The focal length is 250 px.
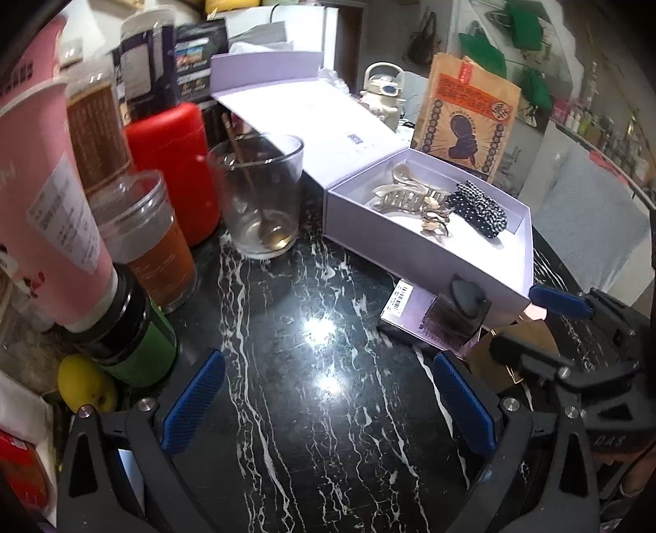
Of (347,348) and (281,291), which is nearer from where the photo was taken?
(347,348)

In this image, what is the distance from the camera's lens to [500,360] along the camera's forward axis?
0.112 metres

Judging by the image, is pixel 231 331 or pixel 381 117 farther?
pixel 381 117

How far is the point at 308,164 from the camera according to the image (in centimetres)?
24.3

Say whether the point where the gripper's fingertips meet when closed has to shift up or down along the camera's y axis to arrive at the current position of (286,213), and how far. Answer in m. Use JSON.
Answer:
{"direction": "up", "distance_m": 0.093}

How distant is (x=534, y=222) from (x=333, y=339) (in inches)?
73.86

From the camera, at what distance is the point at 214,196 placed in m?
0.253

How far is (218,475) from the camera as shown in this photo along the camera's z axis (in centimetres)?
12.0

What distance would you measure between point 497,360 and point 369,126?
35.2cm

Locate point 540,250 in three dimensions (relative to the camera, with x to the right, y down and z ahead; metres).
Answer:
(0.359, -0.045, 0.309)

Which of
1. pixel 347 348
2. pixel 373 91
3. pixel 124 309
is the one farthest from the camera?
pixel 373 91

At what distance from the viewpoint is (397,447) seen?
14.3 cm

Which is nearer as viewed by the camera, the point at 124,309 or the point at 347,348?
the point at 124,309

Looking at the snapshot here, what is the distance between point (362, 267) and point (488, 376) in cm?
15.8

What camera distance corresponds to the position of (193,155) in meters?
0.195

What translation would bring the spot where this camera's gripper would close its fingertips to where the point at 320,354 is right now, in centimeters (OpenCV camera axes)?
(-0.5, 2.5, 6.0)

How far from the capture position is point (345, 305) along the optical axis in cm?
22.2

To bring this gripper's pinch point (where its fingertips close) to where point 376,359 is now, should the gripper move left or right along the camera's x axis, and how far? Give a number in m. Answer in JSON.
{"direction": "right", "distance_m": 0.039}

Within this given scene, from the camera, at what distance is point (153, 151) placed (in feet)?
0.525

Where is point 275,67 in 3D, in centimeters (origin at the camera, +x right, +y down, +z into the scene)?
(-7.9, -32.4, 28.1)

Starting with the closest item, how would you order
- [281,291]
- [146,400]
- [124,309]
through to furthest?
[146,400] → [124,309] → [281,291]

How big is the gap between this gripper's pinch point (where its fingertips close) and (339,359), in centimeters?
6.6

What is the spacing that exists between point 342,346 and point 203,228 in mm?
194

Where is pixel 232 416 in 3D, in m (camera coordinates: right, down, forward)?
(-0.068, 0.100, 0.152)

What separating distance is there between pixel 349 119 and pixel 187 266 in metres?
0.296

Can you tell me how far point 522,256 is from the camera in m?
0.237

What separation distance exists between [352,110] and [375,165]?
0.429 ft
